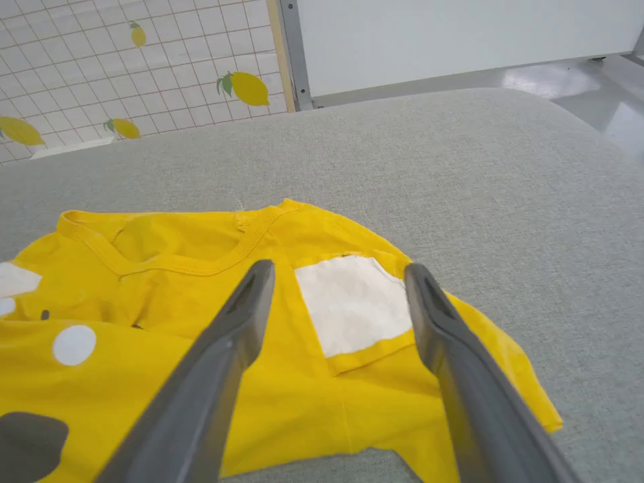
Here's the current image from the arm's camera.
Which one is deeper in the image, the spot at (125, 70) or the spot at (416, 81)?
spot at (416, 81)
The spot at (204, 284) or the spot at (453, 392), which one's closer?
spot at (453, 392)
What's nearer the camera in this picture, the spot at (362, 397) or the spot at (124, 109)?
spot at (362, 397)
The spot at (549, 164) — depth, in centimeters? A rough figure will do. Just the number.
28
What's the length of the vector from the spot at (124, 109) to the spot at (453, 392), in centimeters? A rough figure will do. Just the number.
99
